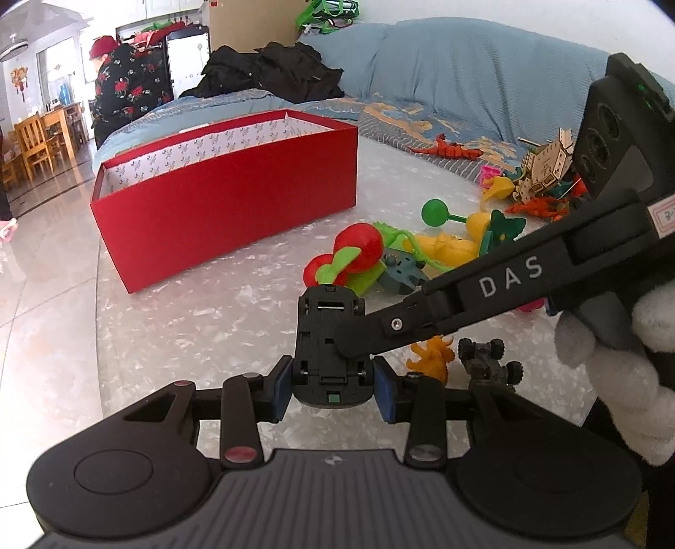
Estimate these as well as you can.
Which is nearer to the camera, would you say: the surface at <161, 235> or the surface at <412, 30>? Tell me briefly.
The surface at <161, 235>.
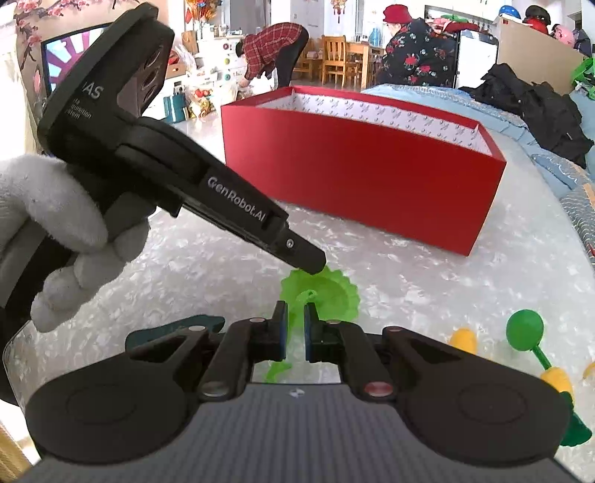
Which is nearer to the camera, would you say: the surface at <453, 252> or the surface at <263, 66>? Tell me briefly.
The surface at <453, 252>.
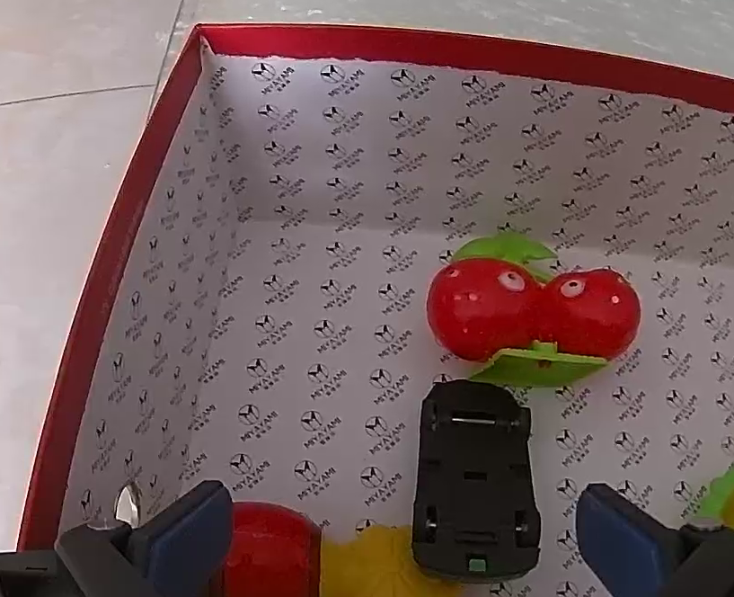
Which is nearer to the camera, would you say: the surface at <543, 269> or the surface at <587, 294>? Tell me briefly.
The surface at <587, 294>.
